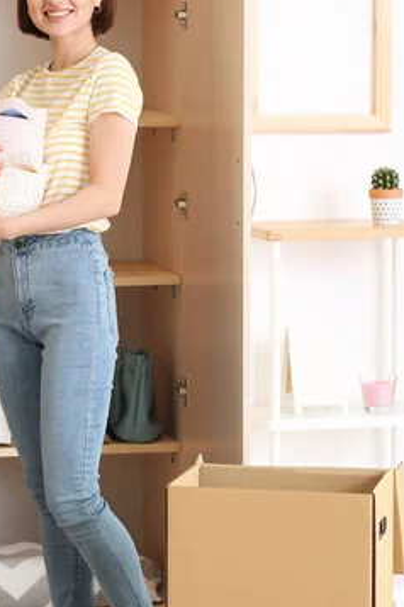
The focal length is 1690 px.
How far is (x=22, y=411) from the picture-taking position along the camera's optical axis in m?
3.34

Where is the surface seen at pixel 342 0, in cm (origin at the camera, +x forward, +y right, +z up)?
(403, 33, 72)

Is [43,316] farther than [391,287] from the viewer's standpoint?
No

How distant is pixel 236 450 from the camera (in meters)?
3.54

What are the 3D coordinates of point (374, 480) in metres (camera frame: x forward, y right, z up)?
(3.08, 0.31, -0.32)

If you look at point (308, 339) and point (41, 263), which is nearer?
point (41, 263)

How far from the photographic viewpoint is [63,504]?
3.23 meters

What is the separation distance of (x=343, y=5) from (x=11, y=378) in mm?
1323

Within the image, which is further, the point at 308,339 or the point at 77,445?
the point at 308,339

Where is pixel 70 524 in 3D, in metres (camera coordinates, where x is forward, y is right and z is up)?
(3.25, -0.25, -0.43)

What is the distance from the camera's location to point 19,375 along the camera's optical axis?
3314 millimetres

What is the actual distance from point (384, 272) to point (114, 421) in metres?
0.75

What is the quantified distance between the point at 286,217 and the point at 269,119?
0.79 feet

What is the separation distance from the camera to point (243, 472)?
3.15 meters

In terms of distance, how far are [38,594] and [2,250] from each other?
1.02m

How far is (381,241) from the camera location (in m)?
4.14

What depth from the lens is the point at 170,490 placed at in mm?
2911

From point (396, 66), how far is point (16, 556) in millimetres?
1495

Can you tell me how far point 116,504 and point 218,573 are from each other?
151 centimetres

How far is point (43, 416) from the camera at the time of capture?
3.22m

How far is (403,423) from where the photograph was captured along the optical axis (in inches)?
153
